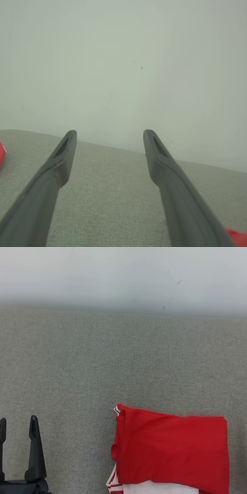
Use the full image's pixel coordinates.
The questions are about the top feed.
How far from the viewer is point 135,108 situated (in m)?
0.630

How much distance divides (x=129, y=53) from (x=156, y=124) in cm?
27.5

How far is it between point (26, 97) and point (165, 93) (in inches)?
20.24

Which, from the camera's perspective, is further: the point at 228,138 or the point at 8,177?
the point at 228,138

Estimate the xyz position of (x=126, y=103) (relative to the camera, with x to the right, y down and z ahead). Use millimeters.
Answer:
(12, -75, 622)

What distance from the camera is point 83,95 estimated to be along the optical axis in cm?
60.6

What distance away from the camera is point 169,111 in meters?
0.639

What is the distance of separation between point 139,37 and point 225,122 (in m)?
0.447

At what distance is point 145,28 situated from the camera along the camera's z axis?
554 millimetres

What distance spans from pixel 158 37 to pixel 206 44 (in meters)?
0.162

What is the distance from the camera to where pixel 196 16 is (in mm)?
552

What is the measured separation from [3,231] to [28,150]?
0.388 meters

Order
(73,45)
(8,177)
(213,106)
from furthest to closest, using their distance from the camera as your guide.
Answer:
(213,106)
(73,45)
(8,177)

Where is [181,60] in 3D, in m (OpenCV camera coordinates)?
(0.197, -0.212, 0.589)

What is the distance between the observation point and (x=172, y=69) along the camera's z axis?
59.5cm

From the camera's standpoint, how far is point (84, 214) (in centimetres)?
25.1

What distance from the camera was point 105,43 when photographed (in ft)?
1.835

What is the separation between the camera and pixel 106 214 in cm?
26.1

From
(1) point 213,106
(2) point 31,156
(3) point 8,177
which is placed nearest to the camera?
(3) point 8,177

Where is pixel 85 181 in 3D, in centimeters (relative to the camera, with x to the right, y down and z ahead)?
(-7.5, 11.5, 31.8)

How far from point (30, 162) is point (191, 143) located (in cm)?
58.3

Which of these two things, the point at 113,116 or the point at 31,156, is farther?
the point at 113,116
